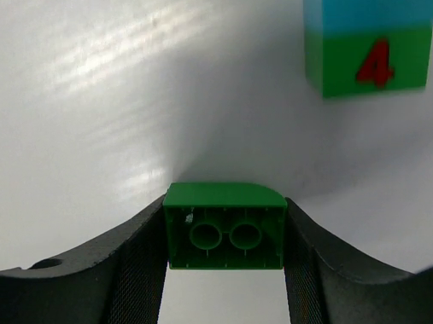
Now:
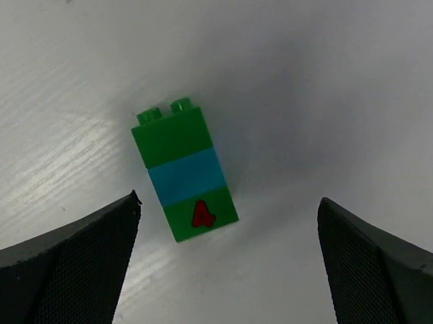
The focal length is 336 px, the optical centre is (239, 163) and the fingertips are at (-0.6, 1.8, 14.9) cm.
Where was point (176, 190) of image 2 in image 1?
[352, 10]
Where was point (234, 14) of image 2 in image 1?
out of view
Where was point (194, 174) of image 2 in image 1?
out of view
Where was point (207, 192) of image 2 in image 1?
[398, 28]
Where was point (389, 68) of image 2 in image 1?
out of view
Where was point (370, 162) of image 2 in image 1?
out of view
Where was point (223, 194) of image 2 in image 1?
[421, 39]
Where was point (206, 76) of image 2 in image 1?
out of view
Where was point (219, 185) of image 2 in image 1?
[423, 22]
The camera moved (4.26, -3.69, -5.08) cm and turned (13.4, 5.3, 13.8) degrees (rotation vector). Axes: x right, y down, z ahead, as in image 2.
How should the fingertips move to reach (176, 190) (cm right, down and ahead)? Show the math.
In image 1: (352, 10)
Lens distortion: small
Without the rotation = (352, 10) rotated by (-13.4, -5.3, -13.8) degrees = (285, 82)
Disparity in x = 285 - 176 = 109 px
Pixels from centre = 285 - 239 = 46 px
Depth = (focal length * move right - pixels from centre * move ahead) / disparity = (336 * 4.26 - 46 * (-5.08)) / 109 = (1431.36 - (-233.68)) / 109 = 1665.04 / 109 = 15.3 cm
Right of the camera = (x - centre x) * depth / focal length = (176 - 239) * 15.3 / 336 = -2.9 cm
Down from the camera = (y - centre y) * depth / focal length = (190 - 163) * 15.3 / 336 = 1.2 cm
From the fingertips = (right, down, depth) - fingertips = (-2.9, 1.2, 15.3) - (-0.6, 1.8, 14.9) = (-2.3, -0.6, 0.4) cm
Would the fingertips close on that exact spot? maybe
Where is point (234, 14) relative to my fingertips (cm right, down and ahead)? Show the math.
In image 1: out of view, so can't triangulate
Estimated depth ~ 16.7 cm
Right of the camera = (x - centre x) * depth / focal length = (234 - 239) * 16.7 / 336 = -0.2 cm
Down from the camera = (y - centre y) * depth / focal length = (14 - 163) * 16.7 / 336 = -7.4 cm
From the fingertips = (right, down, depth) - fingertips = (-0.2, -7.4, 16.7) - (-0.6, 1.8, 14.9) = (0.4, -9.2, 1.8) cm
Would the fingertips close on that exact spot? no
